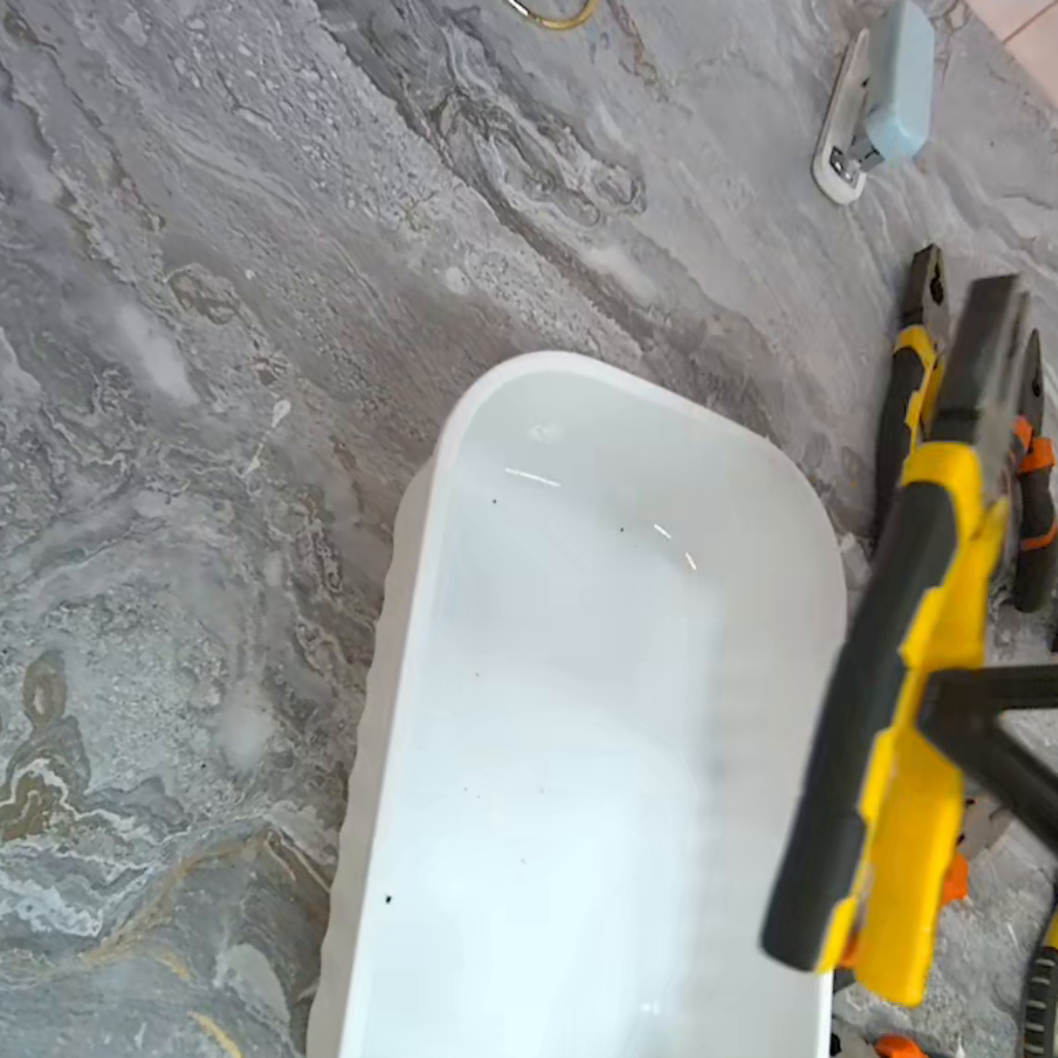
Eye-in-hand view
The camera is 29 cm above the table.
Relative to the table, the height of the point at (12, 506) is 0 cm.
